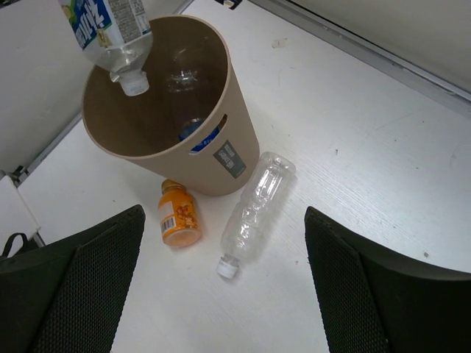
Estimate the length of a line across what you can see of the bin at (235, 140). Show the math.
Actual size ≈ 18.5 cm
Opposite edges: (151, 171), (212, 27)
Size in the image = sqrt((212 - 151)^2 + (171 - 27)^2) = 156 px
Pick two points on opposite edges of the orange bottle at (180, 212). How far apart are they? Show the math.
Actual size ≈ 6.0 cm
Opposite edges: (160, 215), (196, 210)
Size in the image = sqrt((196 - 160)^2 + (215 - 210)^2) = 36 px
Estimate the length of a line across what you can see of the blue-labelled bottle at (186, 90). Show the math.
Actual size ≈ 6.7 cm
Opposite edges: (169, 94), (210, 85)
Size in the image = sqrt((210 - 169)^2 + (94 - 85)^2) = 42 px
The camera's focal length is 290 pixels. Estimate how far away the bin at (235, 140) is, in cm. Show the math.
Distance from the camera = focal length * actual size / size in the image = 290 * 18.5 / 156 = 34.4 cm
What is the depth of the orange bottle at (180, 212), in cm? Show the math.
Distance from the camera = focal length * actual size / size in the image = 290 * 6.0 / 36 = 48.3 cm
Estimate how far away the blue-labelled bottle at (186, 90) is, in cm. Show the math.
Distance from the camera = focal length * actual size / size in the image = 290 * 6.7 / 42 = 46.3 cm
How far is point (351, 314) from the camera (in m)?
0.088
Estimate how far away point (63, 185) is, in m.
0.644
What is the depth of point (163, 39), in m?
0.388
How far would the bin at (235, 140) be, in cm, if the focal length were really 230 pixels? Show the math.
Distance from the camera = focal length * actual size / size in the image = 230 * 18.5 / 156 = 27.3 cm
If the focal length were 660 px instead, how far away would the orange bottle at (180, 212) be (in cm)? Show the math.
Distance from the camera = focal length * actual size / size in the image = 660 * 6.0 / 36 = 110.0 cm
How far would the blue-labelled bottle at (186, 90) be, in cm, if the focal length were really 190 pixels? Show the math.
Distance from the camera = focal length * actual size / size in the image = 190 * 6.7 / 42 = 30.3 cm
